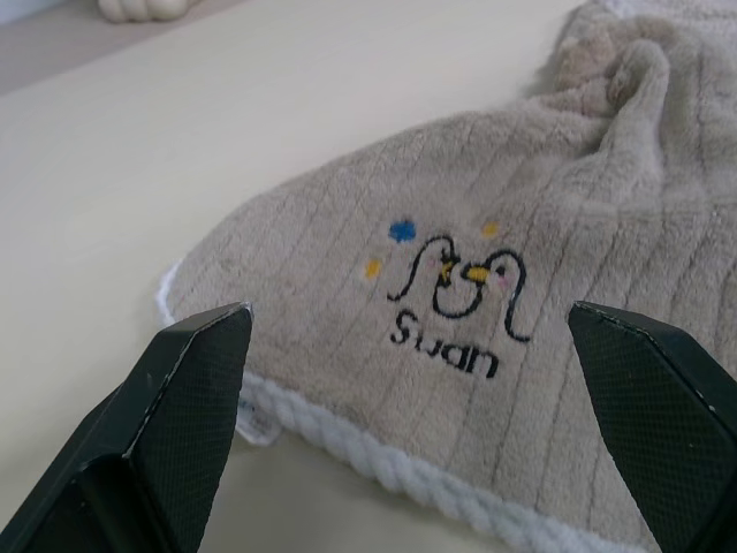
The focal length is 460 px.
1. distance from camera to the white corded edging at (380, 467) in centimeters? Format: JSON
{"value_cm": 12.2}
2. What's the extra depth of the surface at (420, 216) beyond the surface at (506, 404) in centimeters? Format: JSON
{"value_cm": 3.9}
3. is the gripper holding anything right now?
No, the fingers are open with nothing gripped between them.
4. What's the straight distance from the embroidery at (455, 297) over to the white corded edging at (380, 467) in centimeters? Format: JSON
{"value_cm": 5.5}
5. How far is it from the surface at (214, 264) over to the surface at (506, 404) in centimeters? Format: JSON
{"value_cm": 11.7}
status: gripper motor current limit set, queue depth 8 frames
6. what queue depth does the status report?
The queue depth is 8 frames.
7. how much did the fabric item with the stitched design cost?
Can't tell its price from the photo.
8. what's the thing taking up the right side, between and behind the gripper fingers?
It's a beige ribbed cloth with a stitched design on it.
